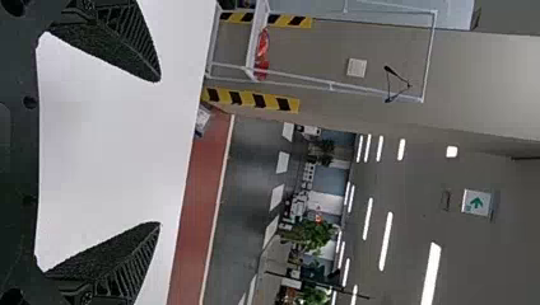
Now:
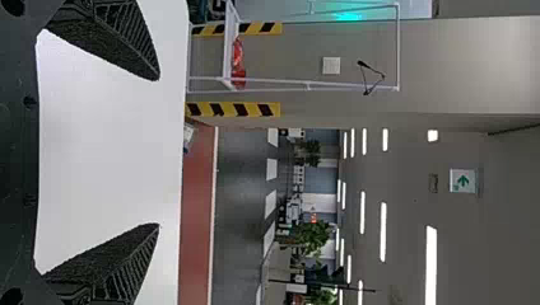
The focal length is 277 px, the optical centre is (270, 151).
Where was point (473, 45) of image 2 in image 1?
[510, 64]
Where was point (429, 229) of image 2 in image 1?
[434, 246]
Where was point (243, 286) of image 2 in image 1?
[239, 274]
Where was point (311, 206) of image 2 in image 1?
[317, 205]
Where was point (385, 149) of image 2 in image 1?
[400, 158]
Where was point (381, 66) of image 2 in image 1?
[408, 75]
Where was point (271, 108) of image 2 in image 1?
[290, 103]
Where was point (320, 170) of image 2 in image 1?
[331, 171]
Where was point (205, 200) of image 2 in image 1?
[213, 185]
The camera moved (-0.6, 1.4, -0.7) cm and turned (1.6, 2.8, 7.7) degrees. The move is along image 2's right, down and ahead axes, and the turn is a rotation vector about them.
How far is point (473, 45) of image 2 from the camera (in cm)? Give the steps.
Match in image 1: (510, 64)
Lens distortion: small
With the camera's turn undone = (510, 64) rotated by (-1.6, -2.8, -7.7) degrees = (473, 47)
Parallax in y = 47 - 45 = 2 px, too small to triangulate
Estimated depth: about 185.3 cm
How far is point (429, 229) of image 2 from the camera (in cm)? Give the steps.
Match in image 1: (434, 246)
Lens distortion: small
With the camera's turn undone = (434, 246) rotated by (-1.6, -2.8, -7.7) degrees = (429, 230)
Parallax in y = 230 - 229 = 1 px, too small to triangulate
Estimated depth: about 367.5 cm
